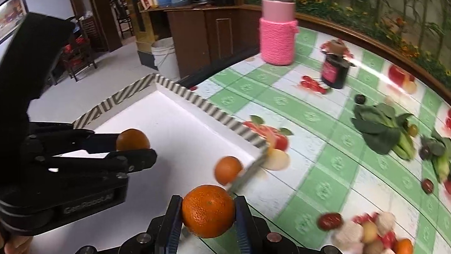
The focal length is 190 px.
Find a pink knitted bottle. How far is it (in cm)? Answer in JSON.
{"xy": [277, 23], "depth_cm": 30.1}
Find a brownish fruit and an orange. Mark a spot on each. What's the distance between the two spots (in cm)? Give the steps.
Brownish fruit: at (228, 166), depth ≈ 19.2 cm
Orange: at (207, 206), depth ≈ 10.2 cm
Offset in the image plane ≈ 2.6 cm
Depth offset = 19.2 - 10.2 = 9.0 cm
Total distance = sqrt(offset in the image plane^2 + depth offset^2) = sqrt(2.6^2 + 9.0^2) = 9.4 cm
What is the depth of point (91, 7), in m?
2.312
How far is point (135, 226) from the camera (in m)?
0.183
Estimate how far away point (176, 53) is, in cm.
160.4
